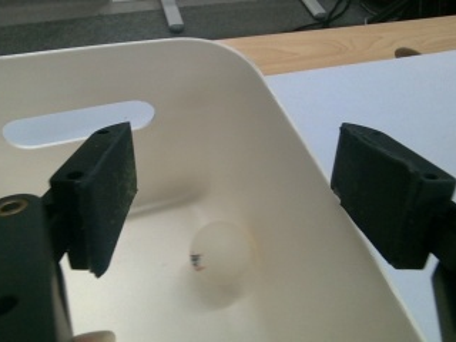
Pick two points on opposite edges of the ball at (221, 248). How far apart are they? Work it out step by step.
Actual span ~ 4.3 cm
Endpoints: (214, 279), (228, 224)
Apparent span = sqrt((228 - 214)**2 + (279 - 224)**2) = 57 px
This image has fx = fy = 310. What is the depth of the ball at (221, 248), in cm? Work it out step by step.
Depth = focal length * actual span / apparent span = 310 * 4.3 / 57 = 23.4 cm
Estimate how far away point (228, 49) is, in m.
0.154
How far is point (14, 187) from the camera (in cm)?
19.6
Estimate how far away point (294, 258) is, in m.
0.159
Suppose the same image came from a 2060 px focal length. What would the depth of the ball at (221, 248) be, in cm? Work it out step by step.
Depth = focal length * actual span / apparent span = 2060 * 4.3 / 57 = 155.4 cm
